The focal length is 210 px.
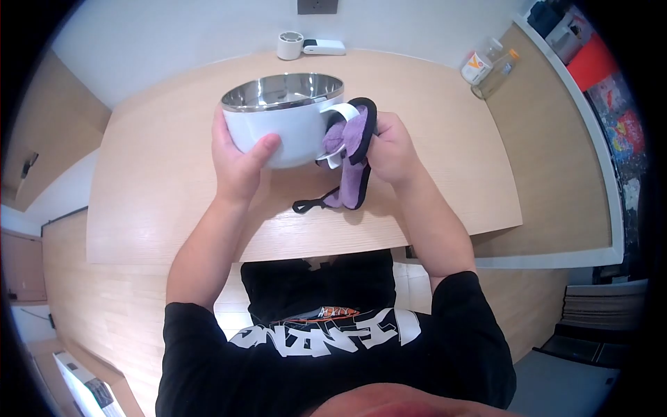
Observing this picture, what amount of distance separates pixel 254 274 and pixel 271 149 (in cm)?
48.5

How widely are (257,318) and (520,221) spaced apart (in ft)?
2.524

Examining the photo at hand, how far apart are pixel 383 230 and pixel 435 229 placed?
0.325 ft

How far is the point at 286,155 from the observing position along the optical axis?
0.235 m

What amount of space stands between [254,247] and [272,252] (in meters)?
0.031

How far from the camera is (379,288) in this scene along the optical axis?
1.956 feet

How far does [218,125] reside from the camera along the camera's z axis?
218 mm

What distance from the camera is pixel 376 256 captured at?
0.696m

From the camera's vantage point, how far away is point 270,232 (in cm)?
33.6

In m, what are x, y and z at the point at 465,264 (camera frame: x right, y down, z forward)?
(0.226, 0.068, 0.292)

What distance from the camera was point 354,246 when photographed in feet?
1.140

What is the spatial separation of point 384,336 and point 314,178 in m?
0.277

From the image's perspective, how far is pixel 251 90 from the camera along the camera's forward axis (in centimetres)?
22.6

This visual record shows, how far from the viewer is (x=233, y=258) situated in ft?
1.007

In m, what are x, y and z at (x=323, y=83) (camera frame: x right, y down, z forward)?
(-0.005, -0.184, 0.241)

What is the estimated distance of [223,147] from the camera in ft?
0.730

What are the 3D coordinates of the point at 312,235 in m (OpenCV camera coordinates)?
(-0.024, 0.022, 0.341)
